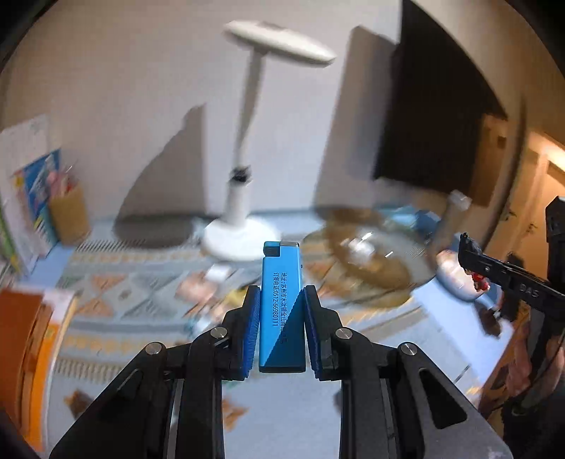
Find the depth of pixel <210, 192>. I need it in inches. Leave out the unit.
18.9
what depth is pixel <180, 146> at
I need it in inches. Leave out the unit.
15.7
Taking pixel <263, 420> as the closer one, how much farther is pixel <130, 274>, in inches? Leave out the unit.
5.5
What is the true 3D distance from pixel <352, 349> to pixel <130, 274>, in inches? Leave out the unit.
14.9
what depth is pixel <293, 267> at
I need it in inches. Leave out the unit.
5.0
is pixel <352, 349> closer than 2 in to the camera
No.
